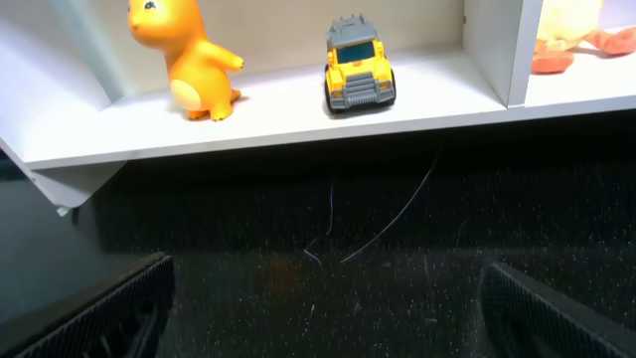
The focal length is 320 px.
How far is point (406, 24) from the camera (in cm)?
41.1
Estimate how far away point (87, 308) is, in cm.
6.8
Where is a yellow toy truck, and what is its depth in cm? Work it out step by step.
Location: (359, 73)
Endpoints: (326, 67), (386, 58)
Size in pixels = √((386 - 326)² + (67 - 58)²) = 61 px
Real size ≈ 5.3 cm
Depth = focal length × real size / size in pixels = 320 × 5.3 / 61 = 27.8 cm
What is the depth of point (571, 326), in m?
0.07
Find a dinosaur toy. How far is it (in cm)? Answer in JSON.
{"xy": [166, 28], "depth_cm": 29.2}
